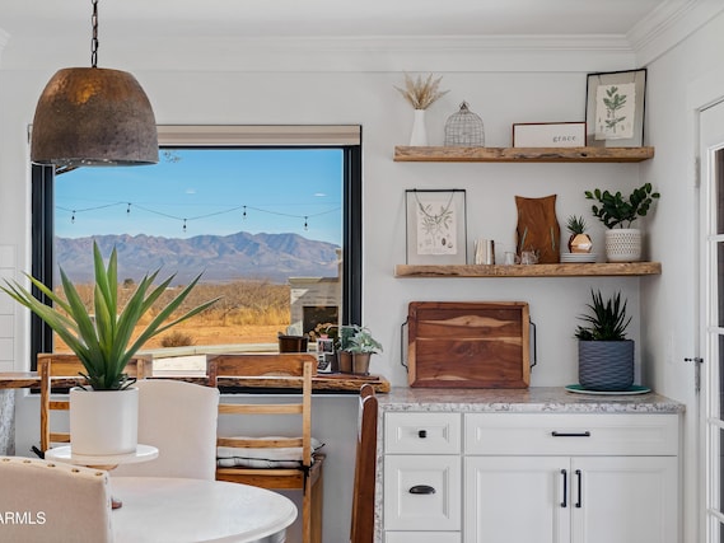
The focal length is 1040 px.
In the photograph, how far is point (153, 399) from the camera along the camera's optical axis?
3.43 m

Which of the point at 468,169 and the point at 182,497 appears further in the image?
the point at 468,169

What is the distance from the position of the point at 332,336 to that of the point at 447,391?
0.59 meters

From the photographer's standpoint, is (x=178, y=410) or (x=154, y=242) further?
(x=154, y=242)

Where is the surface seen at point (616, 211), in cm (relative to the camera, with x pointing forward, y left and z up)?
(454, -112, 26)

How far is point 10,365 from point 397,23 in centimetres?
232

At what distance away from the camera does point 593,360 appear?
4508 mm

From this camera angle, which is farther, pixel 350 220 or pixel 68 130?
pixel 350 220

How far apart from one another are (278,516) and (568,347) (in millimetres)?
2464

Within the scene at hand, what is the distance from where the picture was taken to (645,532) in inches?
164

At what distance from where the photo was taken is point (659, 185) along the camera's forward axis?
4462 mm

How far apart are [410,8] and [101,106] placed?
72.8 inches

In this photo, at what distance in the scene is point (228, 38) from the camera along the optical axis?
4679 mm

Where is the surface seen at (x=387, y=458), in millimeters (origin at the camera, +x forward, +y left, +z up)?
(4199, -103, -758)

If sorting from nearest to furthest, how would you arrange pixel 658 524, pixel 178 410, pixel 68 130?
pixel 68 130 → pixel 178 410 → pixel 658 524

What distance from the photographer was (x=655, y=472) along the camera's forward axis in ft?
13.7

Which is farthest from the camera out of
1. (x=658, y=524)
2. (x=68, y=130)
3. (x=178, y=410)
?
(x=658, y=524)

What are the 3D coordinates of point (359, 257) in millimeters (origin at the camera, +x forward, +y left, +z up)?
(4832, 12, 65)

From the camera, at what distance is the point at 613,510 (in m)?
4.16

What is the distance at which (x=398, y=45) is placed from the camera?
4703 millimetres

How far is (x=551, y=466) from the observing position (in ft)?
13.7

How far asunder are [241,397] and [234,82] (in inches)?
57.1

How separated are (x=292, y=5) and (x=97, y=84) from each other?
63.9 inches
